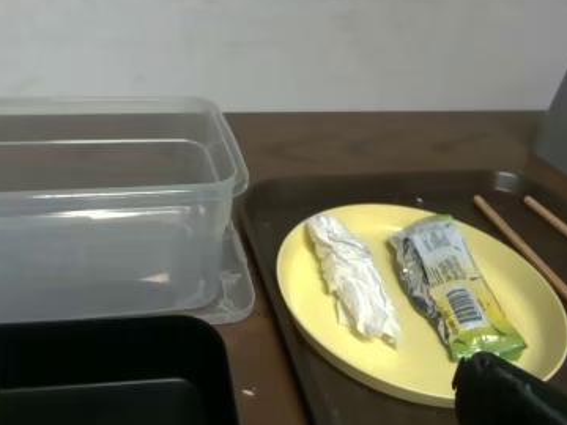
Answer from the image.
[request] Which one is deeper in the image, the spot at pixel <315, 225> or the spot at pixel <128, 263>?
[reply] spot at pixel <315, 225>
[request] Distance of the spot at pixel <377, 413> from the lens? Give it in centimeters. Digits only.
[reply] 28.5
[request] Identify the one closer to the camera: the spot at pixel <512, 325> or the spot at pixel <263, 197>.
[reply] spot at pixel <512, 325>
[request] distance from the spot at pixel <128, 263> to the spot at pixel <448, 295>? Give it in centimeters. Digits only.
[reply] 20.3
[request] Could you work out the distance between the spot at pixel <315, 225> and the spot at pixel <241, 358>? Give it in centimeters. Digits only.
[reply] 11.6
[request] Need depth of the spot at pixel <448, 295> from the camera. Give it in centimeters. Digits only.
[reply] 34.2
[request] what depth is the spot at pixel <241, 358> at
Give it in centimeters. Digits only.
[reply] 30.5
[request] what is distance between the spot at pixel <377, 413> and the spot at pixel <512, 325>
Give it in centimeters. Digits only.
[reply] 10.8
